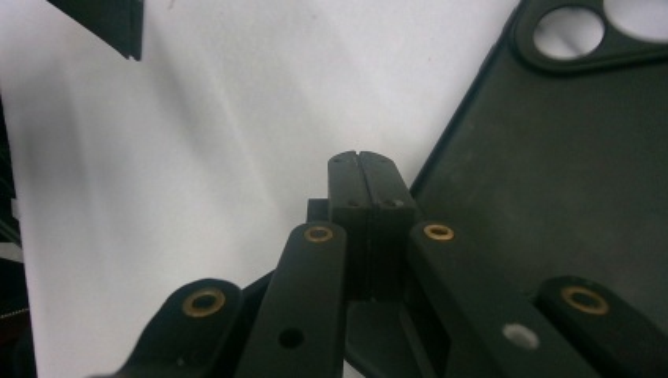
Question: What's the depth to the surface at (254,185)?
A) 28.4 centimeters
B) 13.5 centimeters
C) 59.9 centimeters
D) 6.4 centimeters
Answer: B) 13.5 centimeters

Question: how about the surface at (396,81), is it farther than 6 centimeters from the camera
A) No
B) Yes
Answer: B) Yes

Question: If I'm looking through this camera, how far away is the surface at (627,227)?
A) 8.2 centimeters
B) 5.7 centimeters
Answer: A) 8.2 centimeters

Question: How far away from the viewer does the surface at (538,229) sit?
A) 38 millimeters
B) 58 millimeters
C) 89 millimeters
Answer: C) 89 millimeters

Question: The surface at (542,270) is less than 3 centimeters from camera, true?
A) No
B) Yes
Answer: A) No

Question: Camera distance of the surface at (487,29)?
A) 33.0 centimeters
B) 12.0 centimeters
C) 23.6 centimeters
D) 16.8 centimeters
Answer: B) 12.0 centimeters

